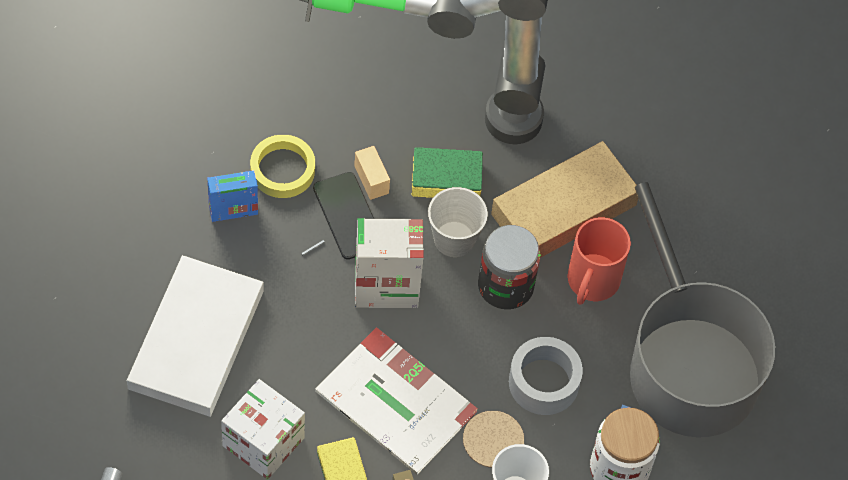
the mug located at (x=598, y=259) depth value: 366 centimetres.
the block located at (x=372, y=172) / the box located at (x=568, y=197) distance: 30 centimetres.
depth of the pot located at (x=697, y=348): 360 centimetres.
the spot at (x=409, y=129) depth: 376 centimetres.
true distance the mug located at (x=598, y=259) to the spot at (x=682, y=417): 31 centimetres.
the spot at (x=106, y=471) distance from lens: 343 centimetres.
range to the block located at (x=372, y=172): 367 centimetres.
